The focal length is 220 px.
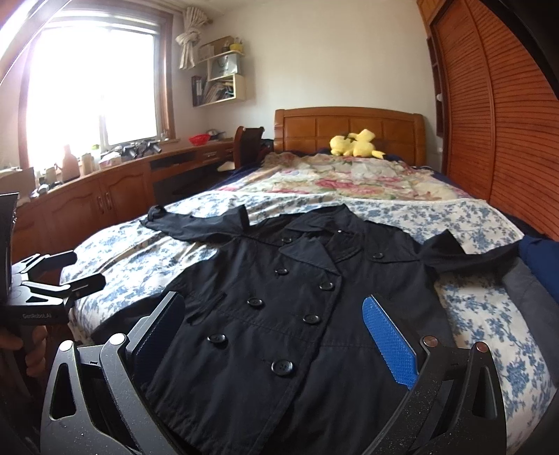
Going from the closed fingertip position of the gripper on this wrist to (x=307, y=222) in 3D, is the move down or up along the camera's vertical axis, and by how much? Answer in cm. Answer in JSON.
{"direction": "up", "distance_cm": 6.3}

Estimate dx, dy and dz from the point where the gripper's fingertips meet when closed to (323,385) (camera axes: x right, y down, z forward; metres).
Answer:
(0.051, 0.121, 0.047)

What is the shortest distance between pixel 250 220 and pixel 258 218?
2.7 cm

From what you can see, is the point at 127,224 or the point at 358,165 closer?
the point at 127,224

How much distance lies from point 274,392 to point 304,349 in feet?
0.214

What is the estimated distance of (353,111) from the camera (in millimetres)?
1637

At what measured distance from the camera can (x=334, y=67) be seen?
5.041ft

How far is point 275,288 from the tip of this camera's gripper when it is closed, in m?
0.233

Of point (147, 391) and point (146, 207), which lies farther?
point (146, 207)

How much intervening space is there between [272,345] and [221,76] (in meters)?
2.335

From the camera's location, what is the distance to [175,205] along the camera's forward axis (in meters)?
0.876

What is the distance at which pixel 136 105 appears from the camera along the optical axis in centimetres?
138.7

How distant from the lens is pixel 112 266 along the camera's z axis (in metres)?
0.425

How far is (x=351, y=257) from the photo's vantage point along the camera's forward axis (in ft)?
1.434

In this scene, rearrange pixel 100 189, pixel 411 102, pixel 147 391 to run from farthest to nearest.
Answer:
pixel 411 102 → pixel 100 189 → pixel 147 391

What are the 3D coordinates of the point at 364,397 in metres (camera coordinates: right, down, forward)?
(0.091, 0.164, 0.153)

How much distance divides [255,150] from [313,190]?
2.976 ft

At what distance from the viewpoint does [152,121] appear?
1.605m

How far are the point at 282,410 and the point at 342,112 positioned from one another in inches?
81.57

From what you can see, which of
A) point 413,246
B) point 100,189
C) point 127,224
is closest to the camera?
point 413,246

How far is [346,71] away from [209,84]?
4.598 ft

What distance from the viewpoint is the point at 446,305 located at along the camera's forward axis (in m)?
0.267

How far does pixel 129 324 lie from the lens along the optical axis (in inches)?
9.75

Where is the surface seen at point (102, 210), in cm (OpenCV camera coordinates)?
(-93.6, -11.7, 90.4)

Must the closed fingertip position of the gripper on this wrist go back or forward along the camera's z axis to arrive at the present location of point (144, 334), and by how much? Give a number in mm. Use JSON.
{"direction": "back", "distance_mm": 60}

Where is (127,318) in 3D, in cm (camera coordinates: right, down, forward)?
(-22.1, 13.1, 25.3)

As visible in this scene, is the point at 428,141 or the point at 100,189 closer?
the point at 100,189
